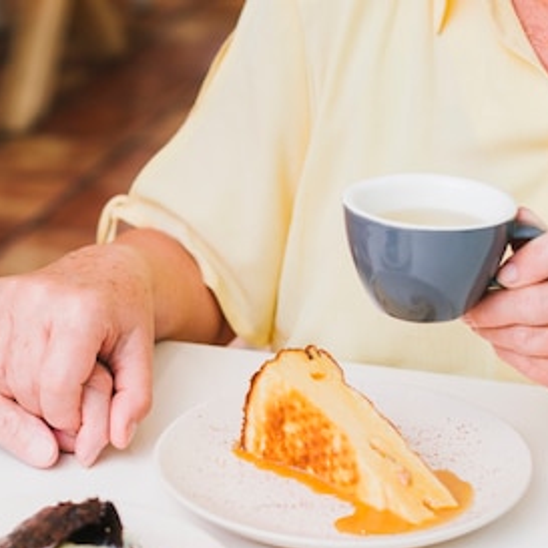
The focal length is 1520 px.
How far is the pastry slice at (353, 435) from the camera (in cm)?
101.7
